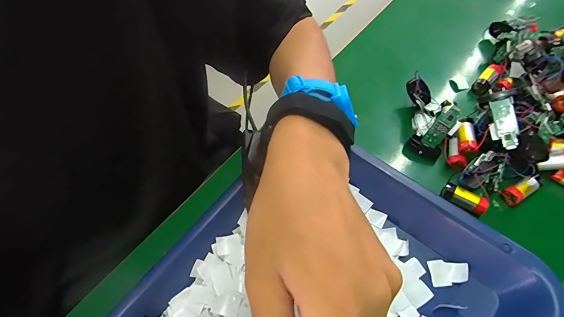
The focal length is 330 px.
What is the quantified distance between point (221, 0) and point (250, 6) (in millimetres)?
31

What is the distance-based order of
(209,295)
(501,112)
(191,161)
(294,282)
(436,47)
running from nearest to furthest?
(294,282) < (209,295) < (501,112) < (191,161) < (436,47)

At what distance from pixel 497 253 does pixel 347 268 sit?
172 mm

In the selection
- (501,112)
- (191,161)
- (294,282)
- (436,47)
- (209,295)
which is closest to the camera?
(294,282)

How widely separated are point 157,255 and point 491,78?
39.3 centimetres

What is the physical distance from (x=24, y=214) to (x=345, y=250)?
10.07 inches

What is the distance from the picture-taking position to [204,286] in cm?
26.1

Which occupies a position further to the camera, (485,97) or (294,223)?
(485,97)

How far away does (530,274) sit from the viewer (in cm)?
23.8

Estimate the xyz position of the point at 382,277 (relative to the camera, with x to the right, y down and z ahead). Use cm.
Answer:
(4.7, 5.6, 15.2)

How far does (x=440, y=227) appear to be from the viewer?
26.9 centimetres

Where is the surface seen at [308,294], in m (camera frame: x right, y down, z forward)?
(0.011, 0.057, 0.138)

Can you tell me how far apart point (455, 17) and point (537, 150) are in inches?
8.88

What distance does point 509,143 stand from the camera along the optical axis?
28.2 centimetres

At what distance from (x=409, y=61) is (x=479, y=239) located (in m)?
0.236

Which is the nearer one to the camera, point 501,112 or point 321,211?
point 321,211

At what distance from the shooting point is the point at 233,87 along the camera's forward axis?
1.340 feet

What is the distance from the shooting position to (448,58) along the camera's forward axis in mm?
392

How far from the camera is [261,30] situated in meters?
0.297

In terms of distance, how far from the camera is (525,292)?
0.239 metres

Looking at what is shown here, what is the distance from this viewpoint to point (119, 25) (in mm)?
204

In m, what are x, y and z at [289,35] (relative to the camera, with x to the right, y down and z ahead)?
(0.008, -0.122, 0.325)

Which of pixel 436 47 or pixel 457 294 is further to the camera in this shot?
pixel 436 47
